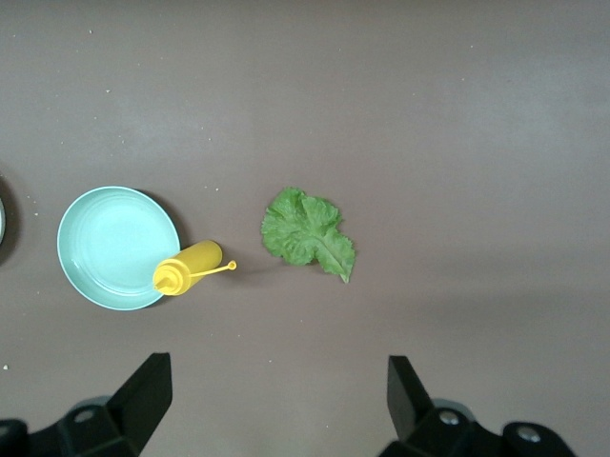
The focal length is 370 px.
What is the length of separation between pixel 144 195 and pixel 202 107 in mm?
160

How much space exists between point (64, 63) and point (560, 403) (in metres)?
0.950

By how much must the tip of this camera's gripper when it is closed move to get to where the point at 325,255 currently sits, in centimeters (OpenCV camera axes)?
(3.8, -2.1, 39.9)

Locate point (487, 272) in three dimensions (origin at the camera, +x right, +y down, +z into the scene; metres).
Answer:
(0.279, 0.066, 0.568)

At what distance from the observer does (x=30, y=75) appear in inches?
22.24

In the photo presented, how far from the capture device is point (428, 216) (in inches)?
22.09

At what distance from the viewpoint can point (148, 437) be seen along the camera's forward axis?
0.127 metres

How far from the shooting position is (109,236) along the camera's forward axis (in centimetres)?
59.1

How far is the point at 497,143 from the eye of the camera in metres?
0.540

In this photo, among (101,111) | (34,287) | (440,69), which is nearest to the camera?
(440,69)

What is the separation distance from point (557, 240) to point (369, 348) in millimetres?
333

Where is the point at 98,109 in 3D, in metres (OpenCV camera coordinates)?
(-0.324, -0.188, 0.566)

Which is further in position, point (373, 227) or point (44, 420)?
point (44, 420)

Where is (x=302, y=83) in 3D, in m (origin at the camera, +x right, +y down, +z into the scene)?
(-0.007, -0.217, 0.543)

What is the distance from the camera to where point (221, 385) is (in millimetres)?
624

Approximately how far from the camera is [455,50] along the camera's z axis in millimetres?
525

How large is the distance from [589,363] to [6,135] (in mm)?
995

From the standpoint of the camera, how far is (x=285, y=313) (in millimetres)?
598

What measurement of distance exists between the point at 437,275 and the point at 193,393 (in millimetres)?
455

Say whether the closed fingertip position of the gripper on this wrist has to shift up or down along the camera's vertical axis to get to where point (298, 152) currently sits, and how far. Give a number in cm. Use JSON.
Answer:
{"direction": "up", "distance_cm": 17.7}

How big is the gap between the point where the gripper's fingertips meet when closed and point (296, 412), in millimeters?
523

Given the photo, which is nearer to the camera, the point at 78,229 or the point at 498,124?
the point at 498,124

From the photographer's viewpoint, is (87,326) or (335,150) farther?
(87,326)

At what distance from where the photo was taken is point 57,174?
1.923 feet

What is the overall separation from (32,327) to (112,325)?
0.475 feet

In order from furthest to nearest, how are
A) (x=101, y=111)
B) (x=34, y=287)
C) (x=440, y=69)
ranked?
(x=34, y=287)
(x=101, y=111)
(x=440, y=69)

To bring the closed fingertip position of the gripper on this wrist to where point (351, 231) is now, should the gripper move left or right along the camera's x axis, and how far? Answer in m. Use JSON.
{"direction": "right", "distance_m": 0.078}
